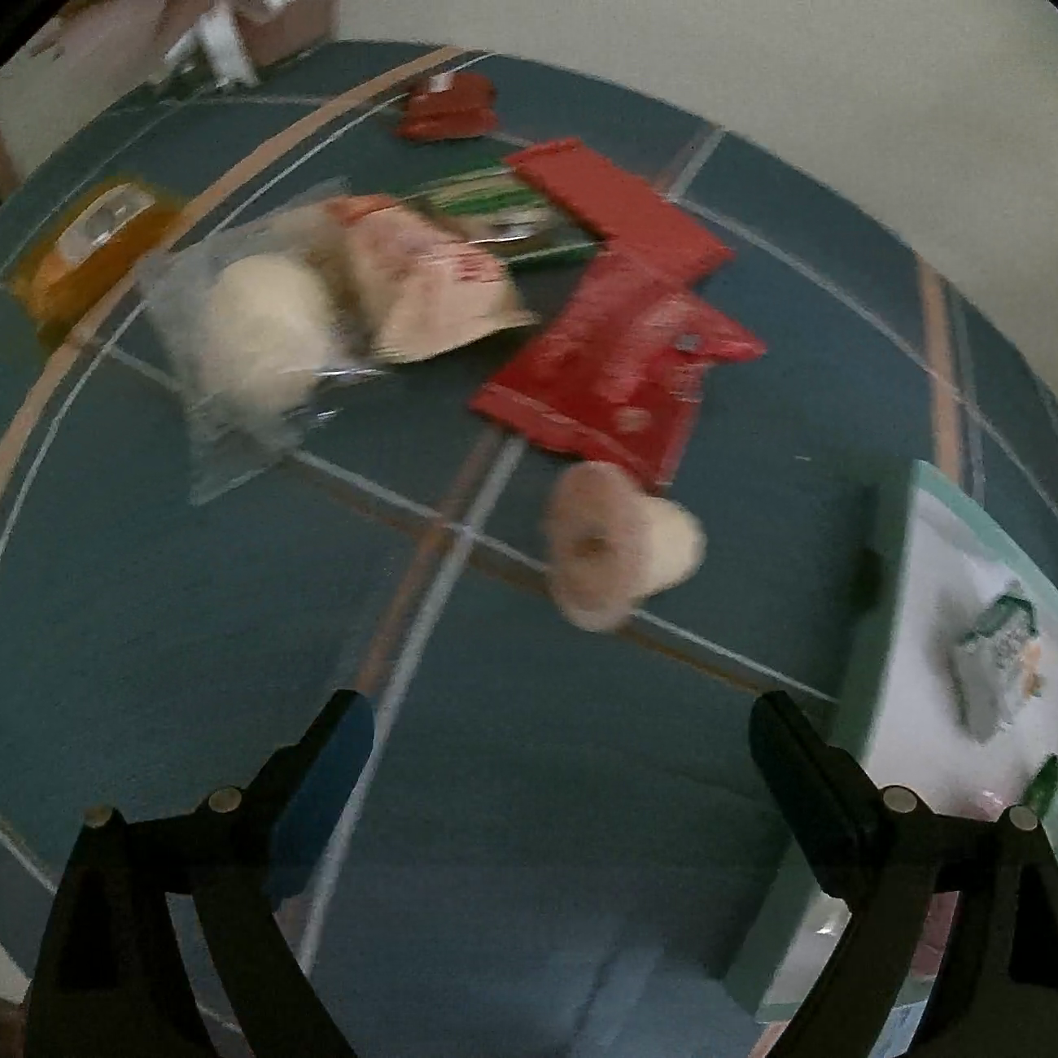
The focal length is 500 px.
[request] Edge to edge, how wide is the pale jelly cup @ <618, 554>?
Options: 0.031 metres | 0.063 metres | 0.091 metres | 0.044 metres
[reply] 0.044 metres
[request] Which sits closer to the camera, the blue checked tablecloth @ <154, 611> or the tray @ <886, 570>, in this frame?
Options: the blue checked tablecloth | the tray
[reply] the blue checked tablecloth
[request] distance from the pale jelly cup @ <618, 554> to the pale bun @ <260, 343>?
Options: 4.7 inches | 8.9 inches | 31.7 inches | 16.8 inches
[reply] 4.7 inches
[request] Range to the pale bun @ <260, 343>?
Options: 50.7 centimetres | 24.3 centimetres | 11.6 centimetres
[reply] 11.6 centimetres
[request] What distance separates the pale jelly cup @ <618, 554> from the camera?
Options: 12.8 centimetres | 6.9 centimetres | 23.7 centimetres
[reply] 12.8 centimetres
